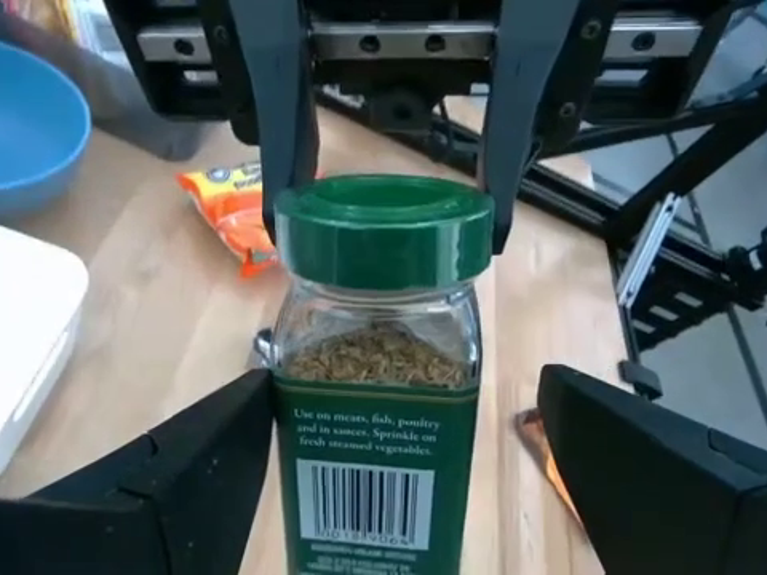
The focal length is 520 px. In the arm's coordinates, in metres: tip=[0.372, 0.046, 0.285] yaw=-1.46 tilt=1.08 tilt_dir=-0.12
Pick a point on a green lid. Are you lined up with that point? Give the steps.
Green lid: at (384, 232)
Spot straight below the gripper: (403, 383)
Gap right in the picture ≈ -0.019 m
Gap up in the picture ≈ 0.006 m
Picture right, in the arm's axes = (cos(yaw), sin(yaw)) = (cos(-1.46), sin(-1.46)) = (0.111, -0.994)
Picture up, in the arm's axes = (-sin(yaw), cos(yaw)) = (0.994, 0.111)
Move = gap right × picture right + gap up × picture up = -0.019 × (0.111, -0.994) + 0.006 × (0.994, 0.111) = (0.004, 0.020) m
Goal = tip + move = (0.372, 0.046) + (0.004, 0.020) = (0.376, 0.066) m
Length of the move = √(0.004² + 0.020²) = 0.02040 m
Lined up (within 0.02 m)? 0.02040 ≥ 0.02, so no
